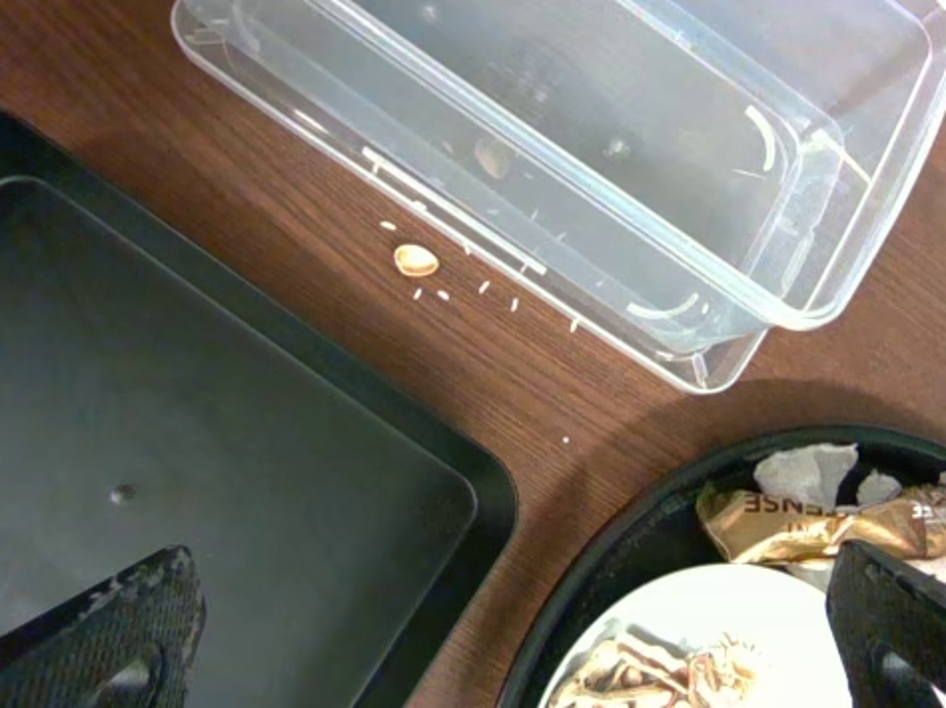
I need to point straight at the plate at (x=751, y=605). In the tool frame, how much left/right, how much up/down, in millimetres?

Right: 102 mm, down: 155 mm.

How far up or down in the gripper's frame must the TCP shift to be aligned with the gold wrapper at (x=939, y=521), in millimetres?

Down: 120 mm.

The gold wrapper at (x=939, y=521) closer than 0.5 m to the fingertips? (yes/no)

Yes.

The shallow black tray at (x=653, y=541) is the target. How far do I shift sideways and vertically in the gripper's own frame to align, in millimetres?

Right: 61 mm, down: 139 mm.

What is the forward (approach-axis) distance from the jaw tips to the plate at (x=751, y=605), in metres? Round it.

Approx. 0.14 m.

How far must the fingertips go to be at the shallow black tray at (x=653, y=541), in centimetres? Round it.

Approx. 22 cm.

